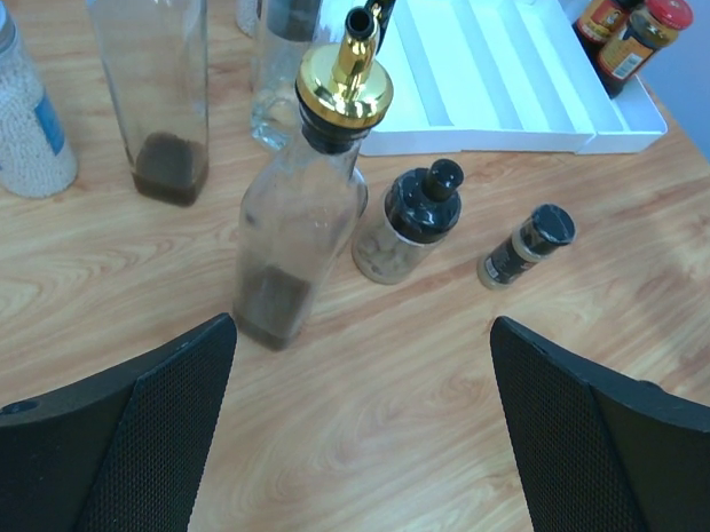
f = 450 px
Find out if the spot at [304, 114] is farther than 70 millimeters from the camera yes
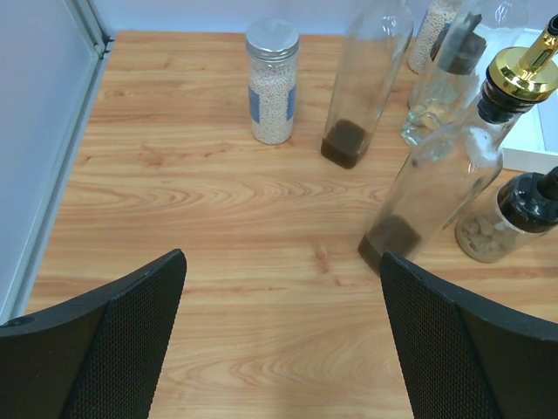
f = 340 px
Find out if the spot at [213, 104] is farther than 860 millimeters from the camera no
